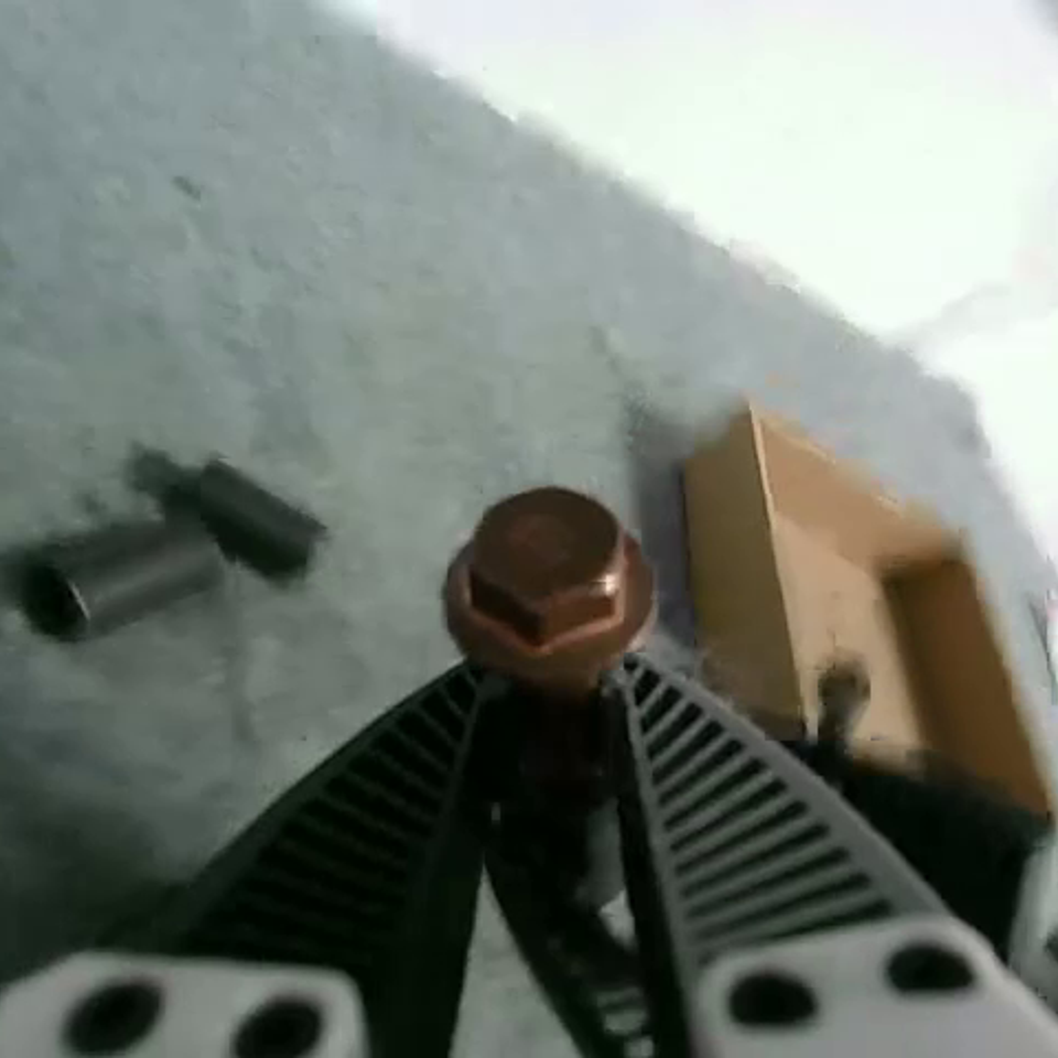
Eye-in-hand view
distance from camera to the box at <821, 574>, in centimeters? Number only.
40.4
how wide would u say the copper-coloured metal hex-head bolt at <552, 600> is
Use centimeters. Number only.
2.1
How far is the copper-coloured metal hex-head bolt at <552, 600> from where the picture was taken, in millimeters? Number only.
101
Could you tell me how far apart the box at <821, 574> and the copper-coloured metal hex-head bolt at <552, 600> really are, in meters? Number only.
0.319
